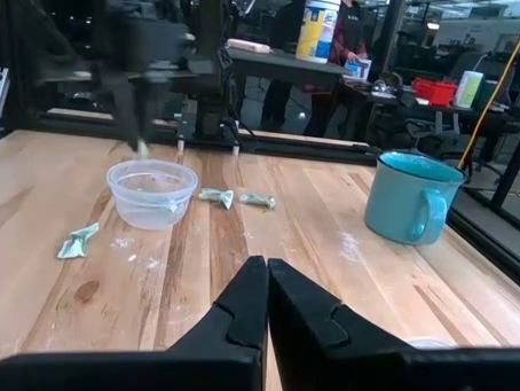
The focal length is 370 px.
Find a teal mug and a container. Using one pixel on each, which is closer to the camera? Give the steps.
Teal mug: at (416, 184), depth ~ 44.6 cm
Container: at (154, 184), depth ~ 50.4 cm
Comparison: 44.6 < 50.4
Answer: teal mug
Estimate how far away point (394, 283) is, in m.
0.40
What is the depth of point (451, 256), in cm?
47.5
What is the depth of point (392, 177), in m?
0.47
